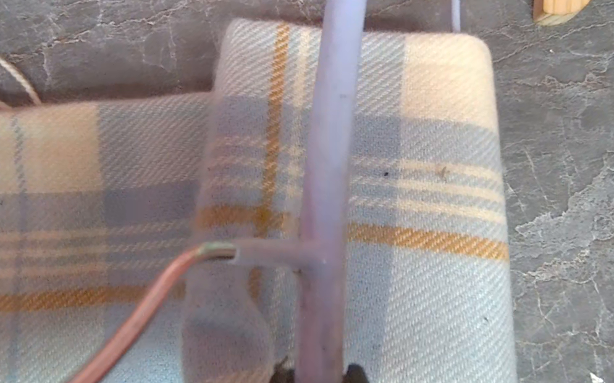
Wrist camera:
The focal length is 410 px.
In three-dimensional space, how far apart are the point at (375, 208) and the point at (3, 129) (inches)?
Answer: 7.0 in
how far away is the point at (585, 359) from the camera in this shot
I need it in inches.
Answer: 8.2 in
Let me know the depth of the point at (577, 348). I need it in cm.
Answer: 20.8 cm
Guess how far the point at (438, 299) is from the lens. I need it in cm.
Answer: 16.3 cm
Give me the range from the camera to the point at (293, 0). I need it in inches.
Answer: 9.2 in
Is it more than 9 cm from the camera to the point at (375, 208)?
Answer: Yes
